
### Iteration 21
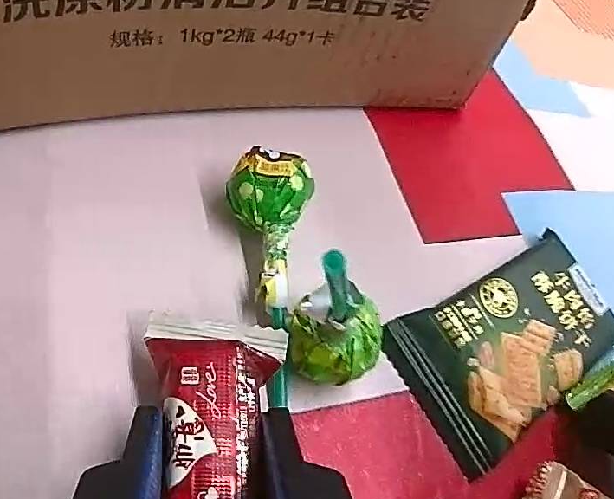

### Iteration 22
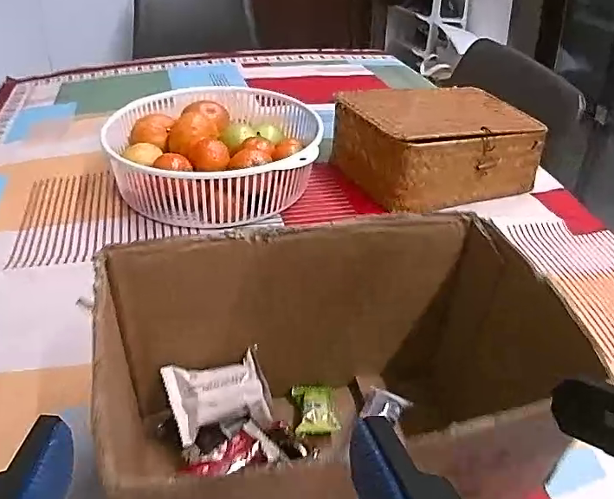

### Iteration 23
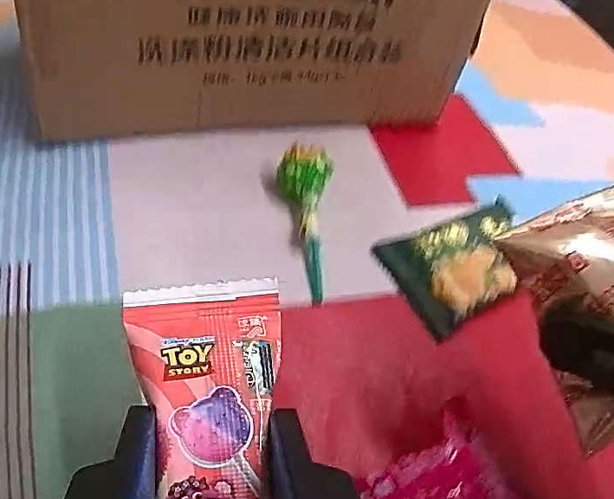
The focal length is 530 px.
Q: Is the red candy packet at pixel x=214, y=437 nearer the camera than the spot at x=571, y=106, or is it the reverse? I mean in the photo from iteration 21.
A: The red candy packet at pixel x=214, y=437.
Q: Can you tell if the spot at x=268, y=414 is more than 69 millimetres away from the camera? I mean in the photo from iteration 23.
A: Yes.

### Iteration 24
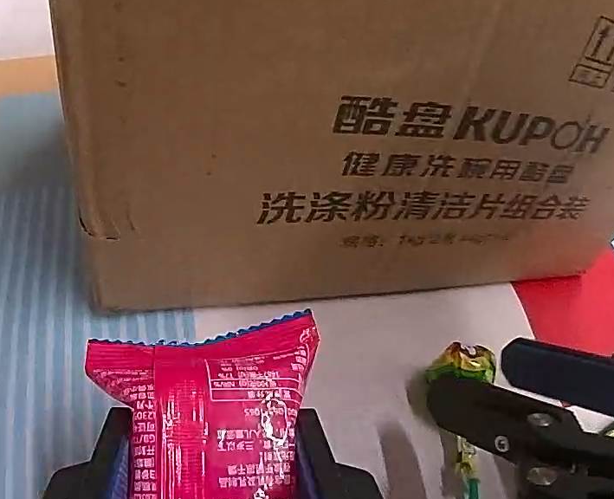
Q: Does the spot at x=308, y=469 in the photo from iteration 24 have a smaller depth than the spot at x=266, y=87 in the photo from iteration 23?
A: Yes.
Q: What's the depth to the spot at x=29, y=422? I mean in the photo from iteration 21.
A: 114 millimetres.
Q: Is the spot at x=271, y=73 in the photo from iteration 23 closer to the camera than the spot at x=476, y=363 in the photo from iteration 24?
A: No.
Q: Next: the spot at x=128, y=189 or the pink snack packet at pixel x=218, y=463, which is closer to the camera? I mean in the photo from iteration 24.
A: The pink snack packet at pixel x=218, y=463.
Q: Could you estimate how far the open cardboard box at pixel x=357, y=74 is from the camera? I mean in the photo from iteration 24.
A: 123 millimetres.
